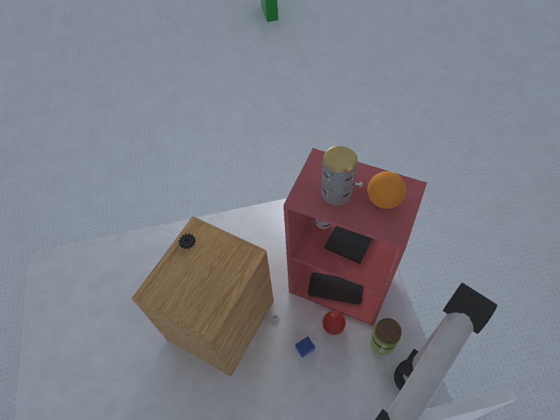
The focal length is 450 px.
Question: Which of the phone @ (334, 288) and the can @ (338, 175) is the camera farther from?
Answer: The phone is the farther one.

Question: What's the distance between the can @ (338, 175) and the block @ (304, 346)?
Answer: I get 0.59 m.

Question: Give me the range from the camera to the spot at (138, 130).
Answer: It's roughly 2.79 m from the lens.

